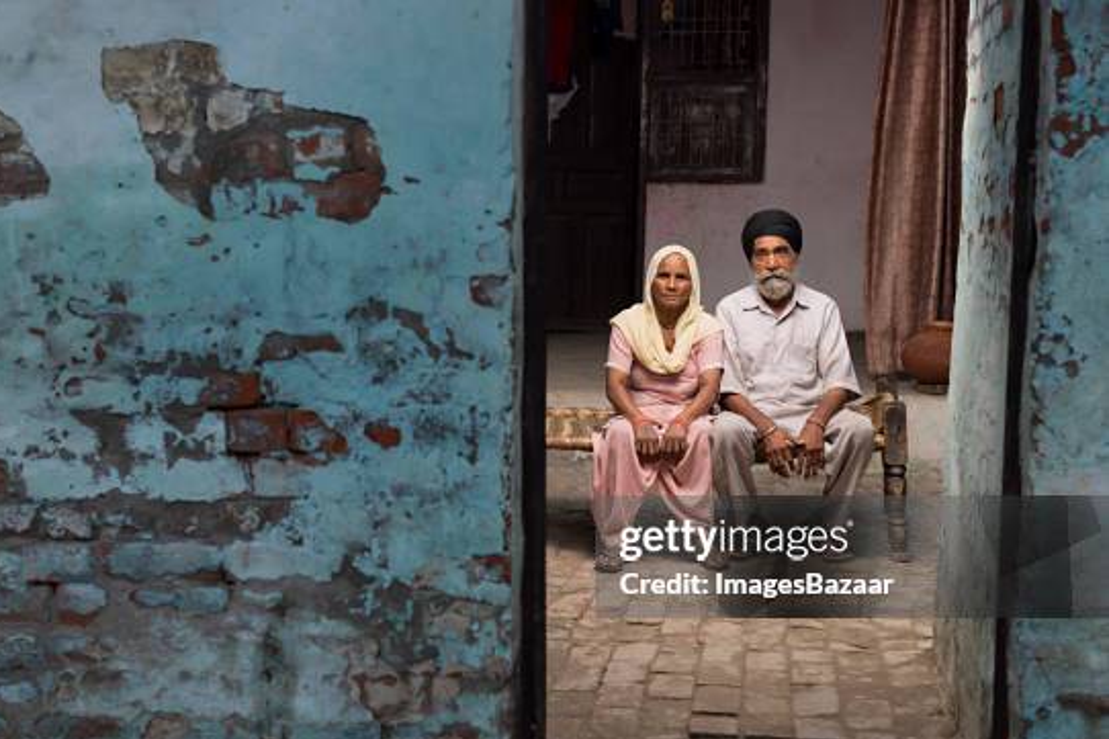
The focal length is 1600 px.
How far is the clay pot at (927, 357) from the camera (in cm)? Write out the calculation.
Endpoints: (929, 321), (929, 386)
Physical size ≈ 33.9 cm
Size in pixels = 386 − 321 = 65 px
Distance = focal length × physical size / size in pixels = 1600 × 33.9 / 65 = 834.5 cm
